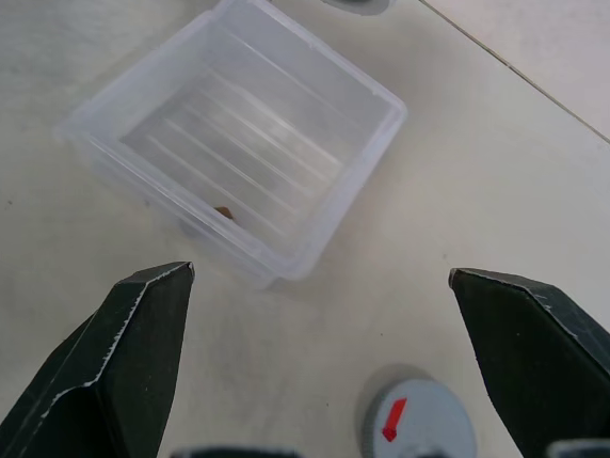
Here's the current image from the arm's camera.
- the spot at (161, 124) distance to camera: 0.18 m.
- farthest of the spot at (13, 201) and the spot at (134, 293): The spot at (13, 201).
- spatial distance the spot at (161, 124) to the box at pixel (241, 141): 0.04 m.
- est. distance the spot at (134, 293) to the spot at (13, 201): 0.11 m.
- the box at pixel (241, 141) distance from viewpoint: 0.20 m.
